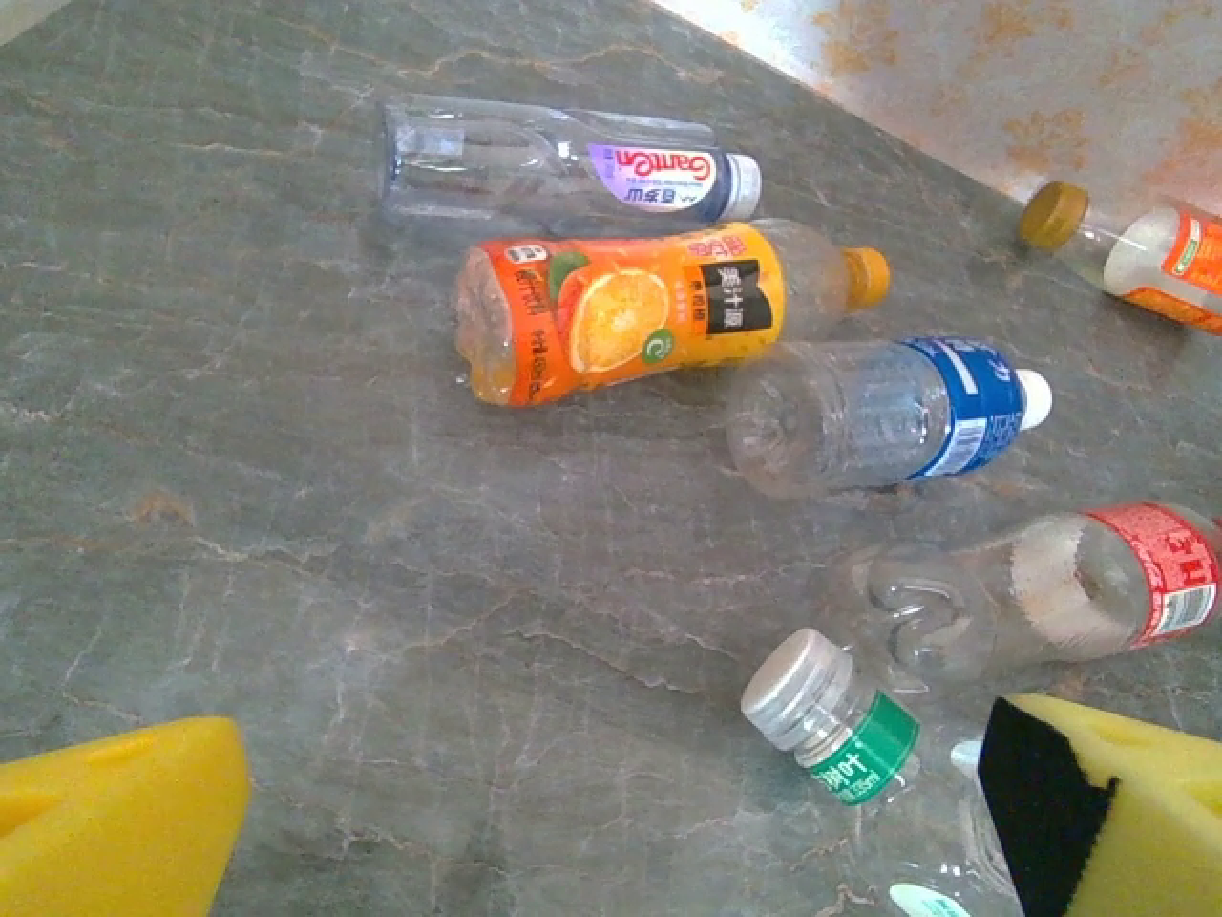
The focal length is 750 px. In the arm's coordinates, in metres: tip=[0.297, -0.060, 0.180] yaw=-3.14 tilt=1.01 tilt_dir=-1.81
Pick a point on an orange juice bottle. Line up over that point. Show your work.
Orange juice bottle: pixel (619, 318)
Going straight down, the gripper lands at: (427, 825)
Error right in the image ≈ 0.044 m
Error up in the image ≈ 0.169 m
Image right, in the arm's axes = (cos(yaw), sin(yaw)) = (cos(-3.14), sin(-3.14)) = (-1.000, -0.002)
Image up, in the arm's axes = (-sin(yaw), cos(yaw)) = (0.002, -1.000)
Move = error right × image right + error up × image up = 0.044 × (-1.000, -0.002) + 0.169 × (0.002, -1.000) = (-0.044, -0.169) m
New position = tip + move = (0.297, -0.060) + (-0.044, -0.169) = (0.253, -0.229) m
Distance to move = √((-0.044)² + (-0.169)²) = 0.175 m
Lined up already (within 0.02 m)? 0.175 ≥ 0.02, so no
